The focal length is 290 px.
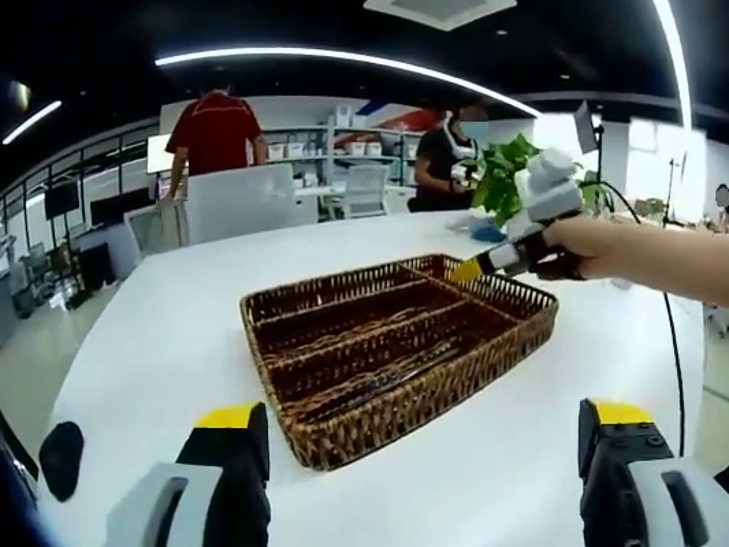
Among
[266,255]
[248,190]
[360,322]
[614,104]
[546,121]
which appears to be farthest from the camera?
[546,121]

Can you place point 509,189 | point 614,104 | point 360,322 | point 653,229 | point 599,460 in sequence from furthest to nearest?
point 614,104 > point 509,189 > point 360,322 > point 653,229 > point 599,460

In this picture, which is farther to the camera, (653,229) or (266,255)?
(266,255)

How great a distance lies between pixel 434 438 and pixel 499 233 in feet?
2.354

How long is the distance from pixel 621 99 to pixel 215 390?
16.559ft

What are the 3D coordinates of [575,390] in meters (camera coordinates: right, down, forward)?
(0.214, 0.123, 0.223)

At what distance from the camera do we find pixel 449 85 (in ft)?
12.755

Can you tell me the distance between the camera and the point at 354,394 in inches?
10.03

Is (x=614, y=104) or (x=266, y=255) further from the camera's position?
(x=614, y=104)

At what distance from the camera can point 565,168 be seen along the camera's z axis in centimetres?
22.9

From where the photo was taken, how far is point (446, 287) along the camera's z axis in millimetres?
372

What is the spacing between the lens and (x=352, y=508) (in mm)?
151

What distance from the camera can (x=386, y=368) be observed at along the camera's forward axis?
286 millimetres

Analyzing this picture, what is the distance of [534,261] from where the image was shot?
0.942 ft

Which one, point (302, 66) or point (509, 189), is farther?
point (302, 66)

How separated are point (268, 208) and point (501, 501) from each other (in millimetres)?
1135

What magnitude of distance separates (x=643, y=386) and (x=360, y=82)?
478.9 cm

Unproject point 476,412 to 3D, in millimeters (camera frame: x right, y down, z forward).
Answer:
(98, 126, 225)

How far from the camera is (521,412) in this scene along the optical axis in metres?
0.215

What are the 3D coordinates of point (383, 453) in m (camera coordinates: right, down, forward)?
(0.010, 0.141, 0.195)

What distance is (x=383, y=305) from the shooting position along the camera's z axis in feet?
1.253

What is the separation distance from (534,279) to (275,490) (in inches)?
22.02

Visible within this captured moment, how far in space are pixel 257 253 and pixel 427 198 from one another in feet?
3.828
